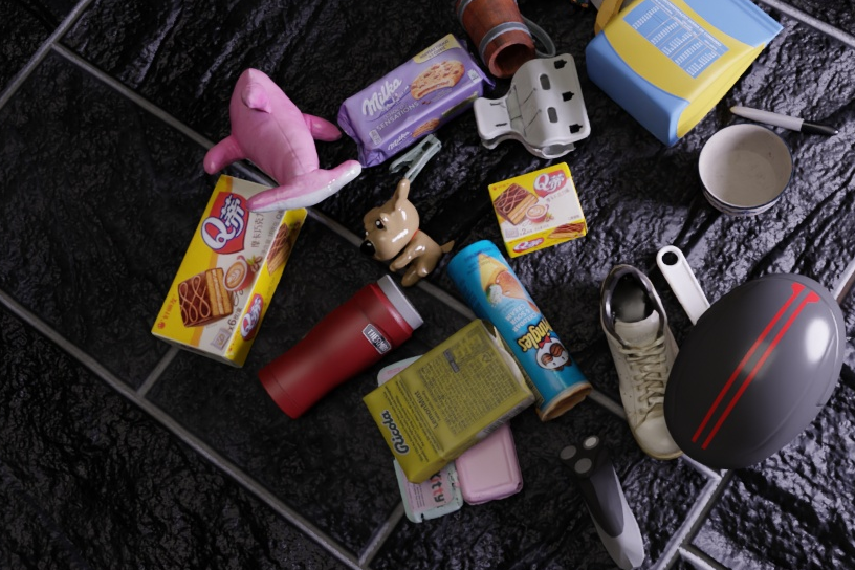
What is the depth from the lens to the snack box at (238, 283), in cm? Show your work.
Edge pixels: (262, 185), (191, 350)
True size across the line of sight: about 23.3 cm
Size in the image = sqrt((262 - 191)^2 + (350 - 185)^2) = 180 px
Focal length: about 960 px
Distance = focal length * true size / size in the image = 960 * 23.3 / 180 = 124.3 cm
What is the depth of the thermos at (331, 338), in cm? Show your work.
Edge pixels: (271, 398), (406, 296)
True size across the line of sight: about 21.1 cm
Size in the image = sqrt((406 - 271)^2 + (398 - 296)^2) = 169 px
Distance = focal length * true size / size in the image = 960 * 21.1 / 169 = 119.9 cm
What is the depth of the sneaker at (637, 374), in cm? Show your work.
Edge pixels: (620, 264), (671, 458)
True size across the line of sight: about 23.6 cm
Size in the image = sqrt((671 - 620)^2 + (458 - 264)^2) = 201 px
Distance = focal length * true size / size in the image = 960 * 23.6 / 201 = 112.7 cm
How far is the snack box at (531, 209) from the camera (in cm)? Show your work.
Edge pixels: (497, 221), (578, 197)
True size across the line of sight: about 10.7 cm
Size in the image = sqrt((578 - 497)^2 + (221 - 197)^2) = 84 px
Distance = focal length * true size / size in the image = 960 * 10.7 / 84 = 122.3 cm
